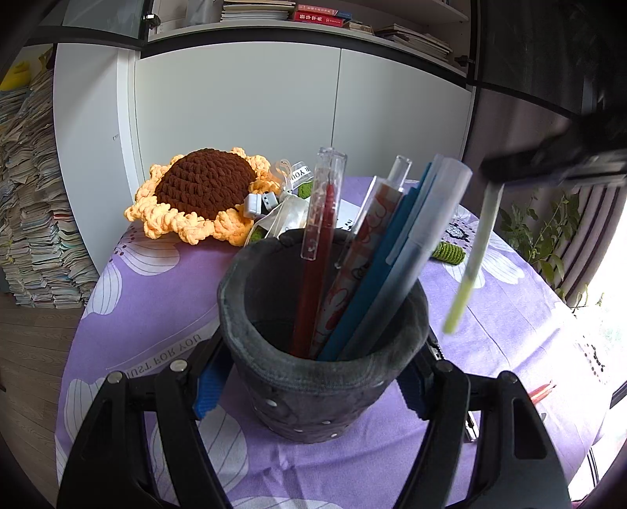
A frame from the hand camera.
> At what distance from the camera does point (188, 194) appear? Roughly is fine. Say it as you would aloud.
two hundred twenty-three millimetres
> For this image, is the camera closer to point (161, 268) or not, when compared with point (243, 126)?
yes
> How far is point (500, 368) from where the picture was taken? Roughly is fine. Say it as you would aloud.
one hundred forty-two millimetres
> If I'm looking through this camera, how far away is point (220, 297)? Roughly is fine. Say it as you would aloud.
sixty-seven millimetres
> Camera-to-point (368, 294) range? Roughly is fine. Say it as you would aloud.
seventy-four millimetres
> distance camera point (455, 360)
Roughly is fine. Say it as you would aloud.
one hundred fifty-four millimetres
